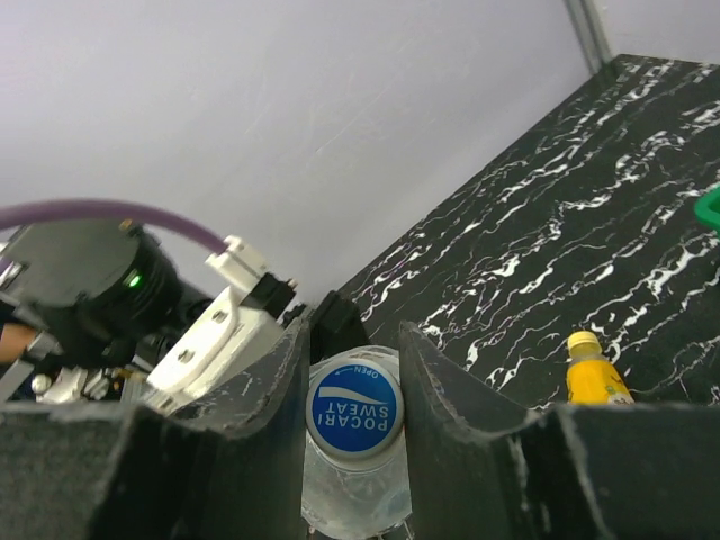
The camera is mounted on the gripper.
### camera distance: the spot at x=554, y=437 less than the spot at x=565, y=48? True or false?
True.

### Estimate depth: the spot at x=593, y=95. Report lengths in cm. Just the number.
74.7

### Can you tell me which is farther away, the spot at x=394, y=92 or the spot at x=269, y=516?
spot at x=394, y=92

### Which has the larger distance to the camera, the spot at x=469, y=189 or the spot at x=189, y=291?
spot at x=469, y=189

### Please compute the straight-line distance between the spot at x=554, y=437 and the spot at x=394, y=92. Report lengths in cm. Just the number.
77.8

